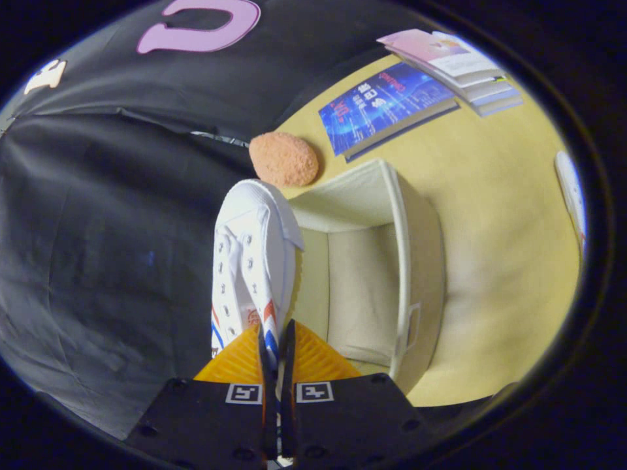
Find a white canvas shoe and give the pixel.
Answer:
(249, 254)

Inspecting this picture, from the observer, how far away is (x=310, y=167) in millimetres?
416

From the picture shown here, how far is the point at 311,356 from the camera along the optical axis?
9.3 centimetres

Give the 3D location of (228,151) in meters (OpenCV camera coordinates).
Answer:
(-0.303, -0.365, 0.695)

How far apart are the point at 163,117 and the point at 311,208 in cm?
73.3

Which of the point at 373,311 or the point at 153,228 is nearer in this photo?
the point at 373,311

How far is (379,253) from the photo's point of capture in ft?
1.014

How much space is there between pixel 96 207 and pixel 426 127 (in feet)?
2.710

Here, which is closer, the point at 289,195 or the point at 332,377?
the point at 332,377

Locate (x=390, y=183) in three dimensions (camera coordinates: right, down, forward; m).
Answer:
(0.056, -0.042, 0.143)

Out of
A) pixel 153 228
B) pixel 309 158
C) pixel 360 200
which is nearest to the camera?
pixel 360 200

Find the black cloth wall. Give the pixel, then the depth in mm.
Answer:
[102, 248], 372 mm

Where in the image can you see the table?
(495, 294)

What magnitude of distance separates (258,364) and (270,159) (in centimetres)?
43.2

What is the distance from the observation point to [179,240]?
526 millimetres

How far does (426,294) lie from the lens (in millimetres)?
169

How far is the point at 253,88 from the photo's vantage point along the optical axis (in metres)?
0.513

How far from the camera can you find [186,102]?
0.488m

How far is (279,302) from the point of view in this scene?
119 mm

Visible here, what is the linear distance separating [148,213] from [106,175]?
22.8cm

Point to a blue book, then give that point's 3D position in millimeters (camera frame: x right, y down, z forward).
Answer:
(383, 107), at (139, -263, 307)

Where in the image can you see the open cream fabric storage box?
(400, 261)

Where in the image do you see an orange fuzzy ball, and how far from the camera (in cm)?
(283,158), 41.0 cm
